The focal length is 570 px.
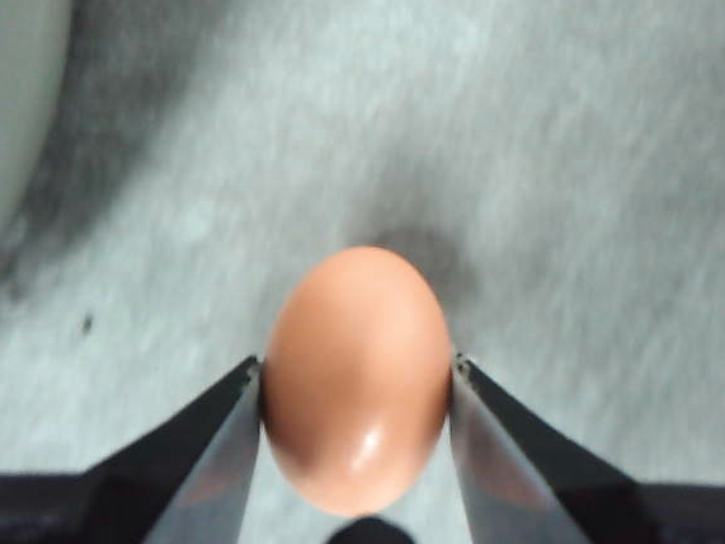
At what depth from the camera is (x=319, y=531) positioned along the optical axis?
155mm

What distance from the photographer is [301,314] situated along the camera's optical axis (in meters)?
0.121

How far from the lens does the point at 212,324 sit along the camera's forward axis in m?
0.157

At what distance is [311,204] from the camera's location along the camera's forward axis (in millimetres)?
156

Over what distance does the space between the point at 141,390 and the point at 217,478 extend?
0.071 meters

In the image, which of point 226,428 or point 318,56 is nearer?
point 226,428

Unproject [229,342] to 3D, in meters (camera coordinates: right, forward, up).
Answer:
(-0.036, 0.157, -0.019)

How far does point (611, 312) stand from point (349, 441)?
80mm

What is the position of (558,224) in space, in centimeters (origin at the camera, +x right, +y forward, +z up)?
(5.1, 15.1, 1.3)

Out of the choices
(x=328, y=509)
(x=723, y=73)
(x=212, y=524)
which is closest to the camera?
(x=212, y=524)

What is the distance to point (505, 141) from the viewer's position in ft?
0.499

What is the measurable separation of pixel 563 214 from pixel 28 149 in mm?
132

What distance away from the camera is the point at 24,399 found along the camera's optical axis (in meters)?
0.161

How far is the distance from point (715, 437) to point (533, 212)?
7.3cm

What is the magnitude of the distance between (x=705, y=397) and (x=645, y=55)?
90 mm

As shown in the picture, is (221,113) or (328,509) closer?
(328,509)

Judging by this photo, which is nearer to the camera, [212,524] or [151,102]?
[212,524]

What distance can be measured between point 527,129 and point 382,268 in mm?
61

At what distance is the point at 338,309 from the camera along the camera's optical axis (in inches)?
4.61

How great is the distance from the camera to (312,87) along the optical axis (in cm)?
15.6

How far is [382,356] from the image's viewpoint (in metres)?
0.112

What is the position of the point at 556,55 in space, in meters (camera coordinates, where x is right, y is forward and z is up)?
(0.052, 0.151, 0.058)

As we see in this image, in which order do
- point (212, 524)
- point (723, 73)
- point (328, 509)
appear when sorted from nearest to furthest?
point (212, 524) < point (328, 509) < point (723, 73)
